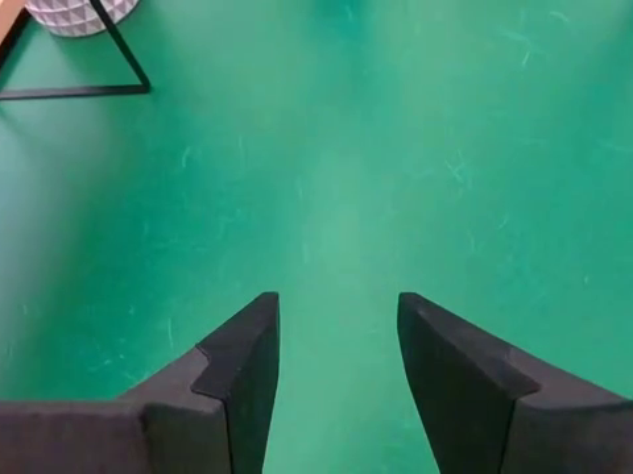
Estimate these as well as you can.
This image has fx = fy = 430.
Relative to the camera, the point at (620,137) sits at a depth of 32.0 centimetres.
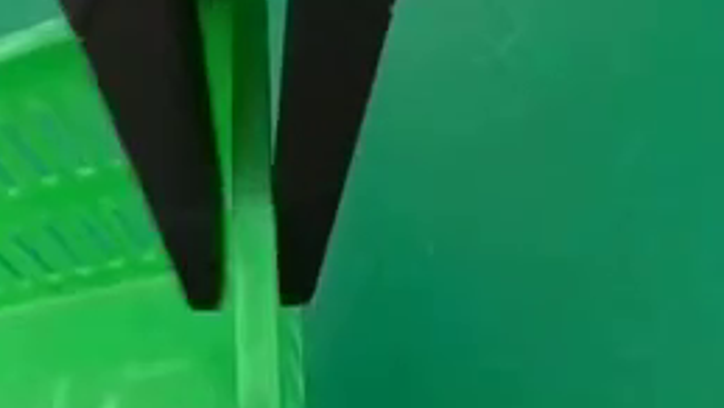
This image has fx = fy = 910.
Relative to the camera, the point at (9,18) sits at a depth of 32.4 centimetres.
